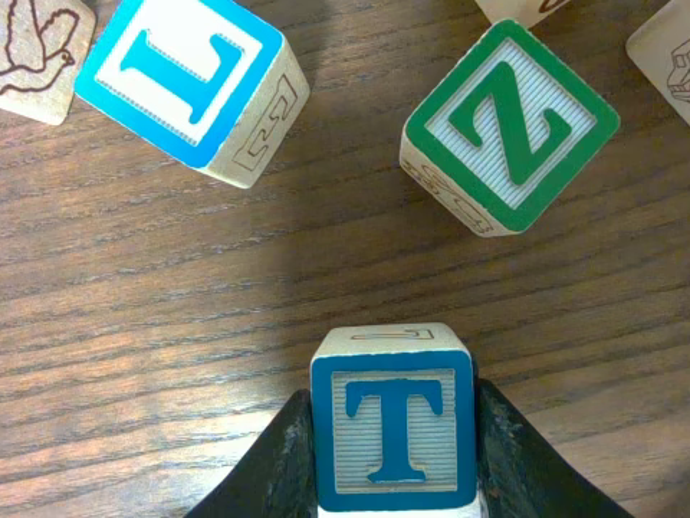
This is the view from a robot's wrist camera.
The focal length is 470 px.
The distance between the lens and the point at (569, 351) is 11 cm.
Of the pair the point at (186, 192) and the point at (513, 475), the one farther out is the point at (186, 192).
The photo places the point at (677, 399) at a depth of 11 cm.
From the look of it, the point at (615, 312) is 11 cm from the camera.
